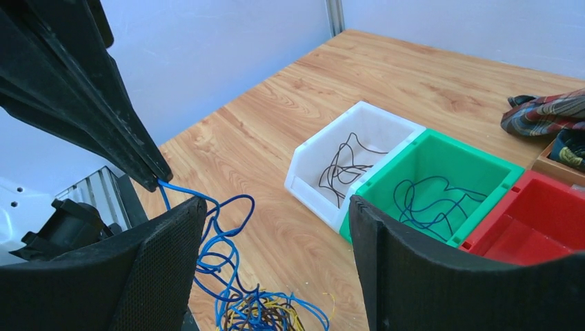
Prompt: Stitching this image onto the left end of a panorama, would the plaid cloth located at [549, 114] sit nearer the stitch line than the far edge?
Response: Yes

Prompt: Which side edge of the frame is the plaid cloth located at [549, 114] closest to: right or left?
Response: Right

